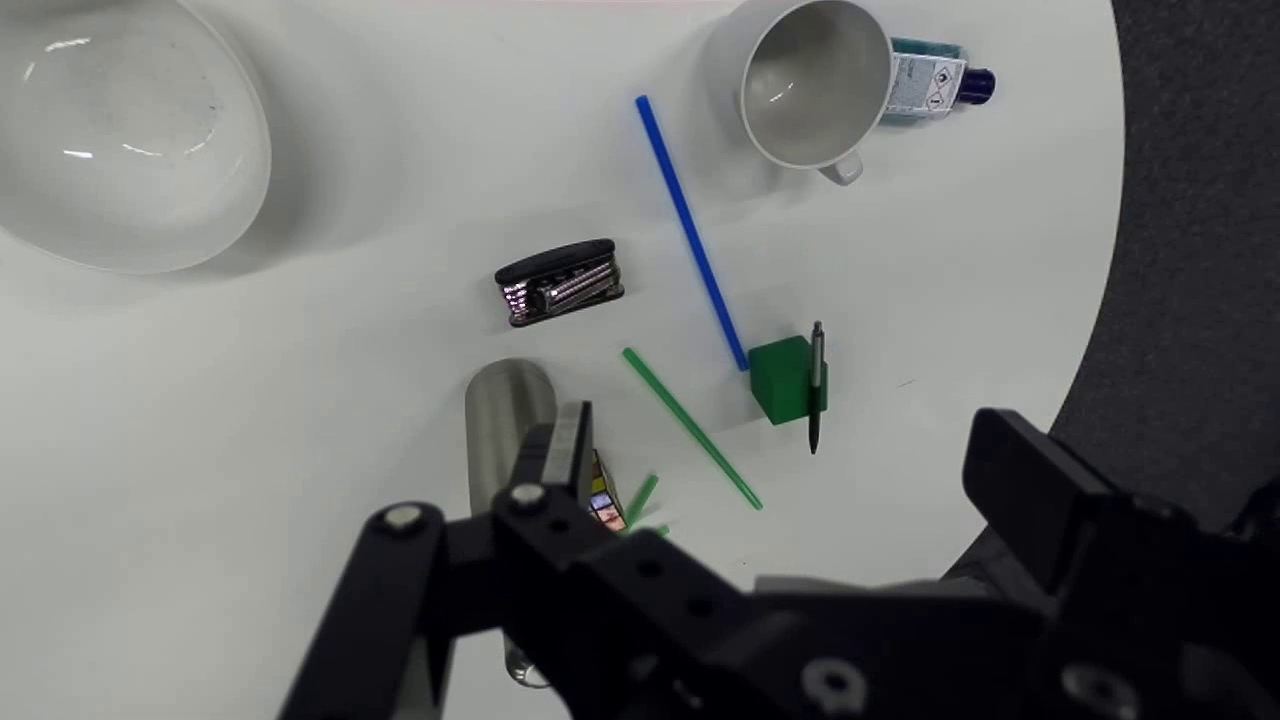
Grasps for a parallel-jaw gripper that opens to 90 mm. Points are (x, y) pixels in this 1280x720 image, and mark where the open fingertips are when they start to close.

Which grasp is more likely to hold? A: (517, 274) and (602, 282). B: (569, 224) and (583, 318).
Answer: B

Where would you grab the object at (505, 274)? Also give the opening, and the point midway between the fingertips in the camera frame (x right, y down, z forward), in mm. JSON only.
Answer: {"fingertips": [[534, 228], [589, 320]], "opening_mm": 86, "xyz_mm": [-48, -60, 502]}

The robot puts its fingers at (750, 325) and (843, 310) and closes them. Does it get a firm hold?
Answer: No

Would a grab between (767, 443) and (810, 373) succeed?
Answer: No

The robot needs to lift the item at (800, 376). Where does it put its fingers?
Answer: [[750, 404], [828, 356]]

